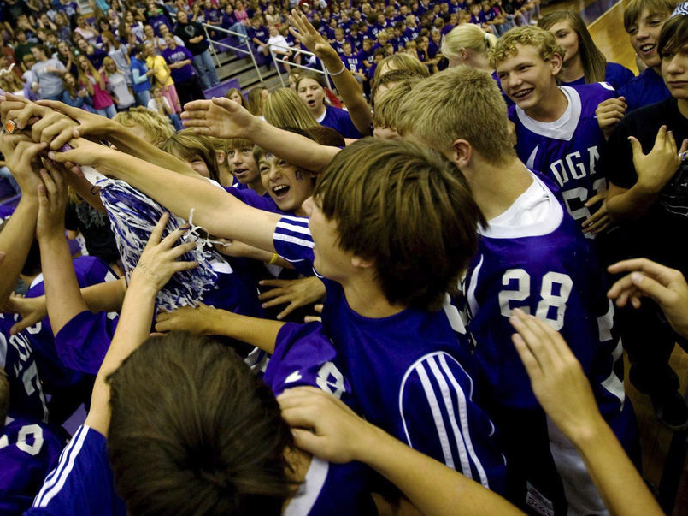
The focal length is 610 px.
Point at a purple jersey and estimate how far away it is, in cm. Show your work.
Pixel: (405, 373)
Edges: (279, 222), (502, 489)
Span in pixels = √((502 - 279)² + (489 - 222)²) = 348 px
True span ≈ 51.7 cm
Depth = focal length × true span / span in pixels = 610 × 51.7 / 348 = 90.6 cm
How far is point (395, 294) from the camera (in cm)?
93.9
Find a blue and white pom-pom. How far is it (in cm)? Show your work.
Pixel: (138, 232)
Edges: (100, 178), (201, 300)
Span in pixels = √((201 - 100)² + (300 - 178)²) = 158 px
True span ≈ 30.3 cm
Depth = focal length × true span / span in pixels = 610 × 30.3 / 158 = 117.0 cm
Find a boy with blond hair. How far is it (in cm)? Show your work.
Pixel: (555, 121)
Edges: (515, 27), (600, 230)
Span in pixels = √((600 - 515)² + (230 - 27)²) = 220 px
True span ≈ 59.9 cm
Depth = focal length × true span / span in pixels = 610 × 59.9 / 220 = 166.1 cm
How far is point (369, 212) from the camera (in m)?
0.917
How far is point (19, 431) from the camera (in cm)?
117.8
